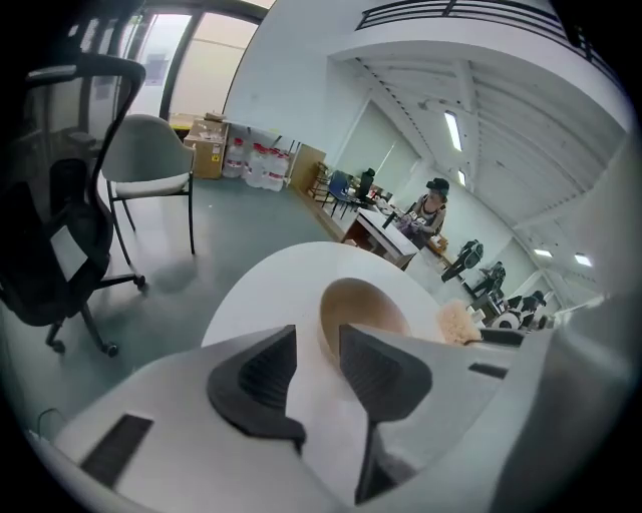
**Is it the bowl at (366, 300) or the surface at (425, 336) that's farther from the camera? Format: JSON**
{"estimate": "surface at (425, 336)"}

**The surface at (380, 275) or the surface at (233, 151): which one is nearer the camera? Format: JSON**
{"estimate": "surface at (380, 275)"}

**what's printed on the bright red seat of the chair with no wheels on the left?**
the seat isn't red, it's a pale grey

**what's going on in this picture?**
a gripper with dark fingers is held over a round white table with a tan bowl on it, in a big bright room with chairs, desks and a person in the background.

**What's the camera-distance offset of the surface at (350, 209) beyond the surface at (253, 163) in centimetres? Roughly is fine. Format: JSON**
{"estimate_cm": 210}

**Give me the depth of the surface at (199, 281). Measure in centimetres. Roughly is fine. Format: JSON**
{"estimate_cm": 73}

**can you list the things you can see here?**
there's a bowl and a sponge-like block on a round white table, a couple of chairs, cardboard boxes, packs of bottles, desks and a person in a cap.

